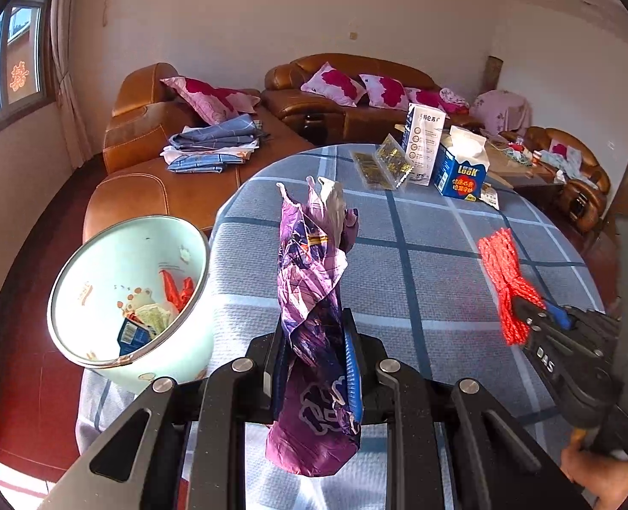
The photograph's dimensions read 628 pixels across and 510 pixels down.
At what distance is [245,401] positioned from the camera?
0.067 m

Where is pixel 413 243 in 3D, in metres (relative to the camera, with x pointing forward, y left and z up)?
(0.294, -0.116, 0.014)

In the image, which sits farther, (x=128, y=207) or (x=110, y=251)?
(x=128, y=207)

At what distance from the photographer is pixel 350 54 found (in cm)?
210.5

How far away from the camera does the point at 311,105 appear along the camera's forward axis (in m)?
1.674

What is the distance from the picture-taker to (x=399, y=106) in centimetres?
210.2

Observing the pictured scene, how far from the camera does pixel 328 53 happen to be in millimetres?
2052

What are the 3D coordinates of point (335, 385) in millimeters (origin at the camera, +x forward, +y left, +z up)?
(89, -8, -48)

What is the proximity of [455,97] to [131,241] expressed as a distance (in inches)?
124.04

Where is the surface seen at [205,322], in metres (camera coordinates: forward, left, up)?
(0.234, 0.105, -0.065)

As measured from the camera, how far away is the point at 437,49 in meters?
2.353

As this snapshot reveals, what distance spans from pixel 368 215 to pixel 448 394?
28.0 centimetres

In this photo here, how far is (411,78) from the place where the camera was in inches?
89.81

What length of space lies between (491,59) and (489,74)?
284 mm

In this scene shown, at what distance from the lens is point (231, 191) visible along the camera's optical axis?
839mm

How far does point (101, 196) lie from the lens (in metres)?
0.741

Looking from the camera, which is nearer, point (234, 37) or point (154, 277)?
point (154, 277)

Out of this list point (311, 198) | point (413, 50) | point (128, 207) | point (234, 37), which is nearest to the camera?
point (311, 198)

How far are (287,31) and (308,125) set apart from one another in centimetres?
128.5

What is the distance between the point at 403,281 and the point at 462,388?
19.3 cm

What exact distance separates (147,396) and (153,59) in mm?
2777

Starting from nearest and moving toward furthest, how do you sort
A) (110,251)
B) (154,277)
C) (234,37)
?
1. (110,251)
2. (154,277)
3. (234,37)

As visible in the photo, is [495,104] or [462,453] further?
[495,104]
